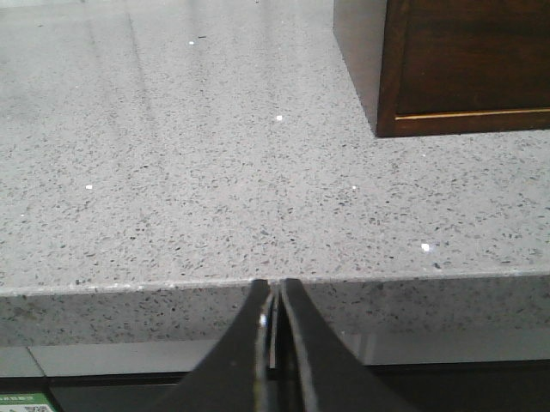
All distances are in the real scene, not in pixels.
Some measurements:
1. How far would I have to move to get from the spot at x=424, y=158 to the spot at x=528, y=58 in a straight line? Reply in plain English.
The actual distance between the spot at x=424, y=158 and the spot at x=528, y=58 is close to 3 inches.
2. How far would I have to move to get from the spot at x=421, y=142 to the spot at x=89, y=232 in a straight line? Reply in plain English.
The actual distance between the spot at x=421, y=142 and the spot at x=89, y=232 is close to 8 inches.
3. How far would I have to move to get from the spot at x=92, y=182 to the spot at x=234, y=135 in a straight line? Reply in plain English.
The actual distance between the spot at x=92, y=182 and the spot at x=234, y=135 is close to 4 inches.
4. Has the spot at x=421, y=142 got more than 20 inches of space between it and the camera? Write 1 for yes and 0 for no.
0
5. So is the spot at x=234, y=135 further from the camera than 20 inches, would you say? Write 1 for yes and 0 for no.
0
6. Give me the range from the camera to the spot at x=92, y=182. Reply in plain English.
Relative to the camera, the spot at x=92, y=182 sits at a depth of 10 inches.
7. Is the spot at x=146, y=233 less than 20 inches away from where the picture was taken? Write 1 for yes and 0 for no.
1
